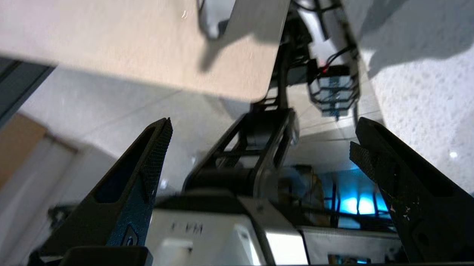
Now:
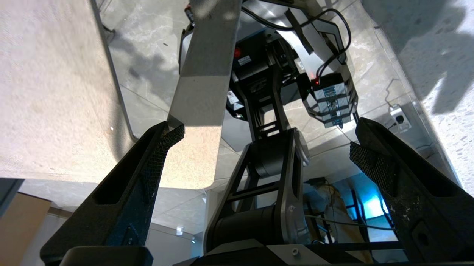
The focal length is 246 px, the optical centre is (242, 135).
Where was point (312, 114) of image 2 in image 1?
[313, 100]
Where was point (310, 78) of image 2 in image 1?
[319, 65]
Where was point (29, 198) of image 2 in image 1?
[27, 120]
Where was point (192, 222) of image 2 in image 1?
[178, 177]
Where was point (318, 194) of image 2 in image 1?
[301, 180]
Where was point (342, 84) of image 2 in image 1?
[347, 78]
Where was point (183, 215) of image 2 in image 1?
[170, 169]
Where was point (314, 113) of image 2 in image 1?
[315, 101]
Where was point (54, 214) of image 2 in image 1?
[48, 140]
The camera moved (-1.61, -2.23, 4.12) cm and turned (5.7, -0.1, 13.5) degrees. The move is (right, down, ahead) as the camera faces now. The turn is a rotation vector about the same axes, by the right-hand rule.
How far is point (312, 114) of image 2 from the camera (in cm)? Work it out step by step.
In image 1: (313, 100)
Lens distortion: small
With the camera's turn undone = (313, 100) rotated by (-5.7, 0.1, -13.5) degrees = (305, 109)
Disparity in x = 305 - 312 = -7 px, too small to triangulate
Depth by eye ≈ 97.1 cm
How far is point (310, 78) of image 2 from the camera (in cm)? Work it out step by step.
In image 1: (319, 65)
Lens distortion: small
With the camera's turn undone = (319, 65) rotated by (-5.7, 0.1, -13.5) degrees = (302, 75)
Disparity in x = 302 - 310 = -8 px, too small to triangulate
Depth by eye ≈ 85.0 cm
